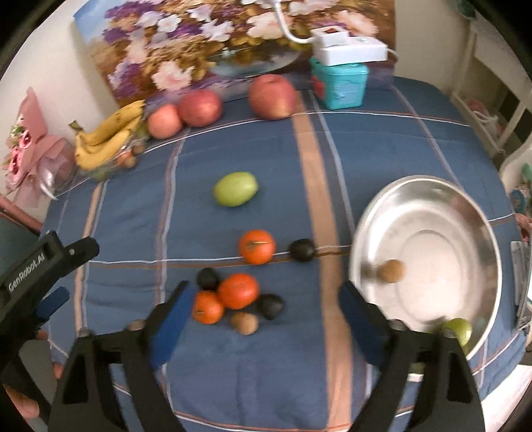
Q: Would a gripper entering from the left border of the photo reach the small brown round fruit seen at column 390, row 272 sooner than one entering from the right border?
A: no
Q: If the camera were level and pointing due south, would the small brown round fruit seen at column 390, row 272 be toward the west or east?
A: west
Q: Suppose a fan blew on the steel bowl seen at column 424, row 222 from the side that faces the centre of the picture. Which way would it get pushed, left or right?
A: right
Q: Drag the steel bowl seen at column 424, row 222 horizontally toward the nearest side edge of the frame. Which of its sides is at the back, left or right?
A: left
